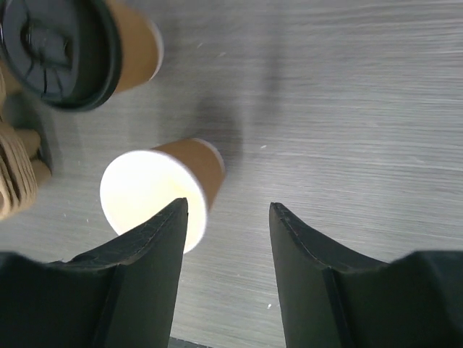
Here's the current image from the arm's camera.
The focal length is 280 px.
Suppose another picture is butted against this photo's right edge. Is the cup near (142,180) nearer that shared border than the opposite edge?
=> No.
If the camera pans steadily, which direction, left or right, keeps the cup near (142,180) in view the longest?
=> Left.
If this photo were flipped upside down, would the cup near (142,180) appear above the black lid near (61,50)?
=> Yes.
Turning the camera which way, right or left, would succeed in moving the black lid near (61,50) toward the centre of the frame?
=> Left.
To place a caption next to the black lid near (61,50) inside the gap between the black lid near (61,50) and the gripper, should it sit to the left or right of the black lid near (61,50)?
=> Right.
